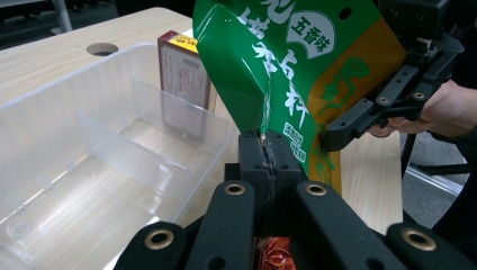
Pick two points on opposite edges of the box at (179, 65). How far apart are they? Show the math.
Physical size ≈ 7.3 cm
Edge pixels: (167, 33), (194, 103)
Apparent size = √((194 - 167)² + (103 - 33)²) = 75 px
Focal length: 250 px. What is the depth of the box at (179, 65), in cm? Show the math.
Distance = focal length × physical size / apparent size = 250 × 7.3 / 75 = 24.3 cm
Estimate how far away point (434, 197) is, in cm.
121.4
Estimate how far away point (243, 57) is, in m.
0.117
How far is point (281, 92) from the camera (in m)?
0.140
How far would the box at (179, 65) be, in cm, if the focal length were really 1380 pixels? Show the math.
Distance = focal length × physical size / apparent size = 1380 × 7.3 / 75 = 134.3 cm
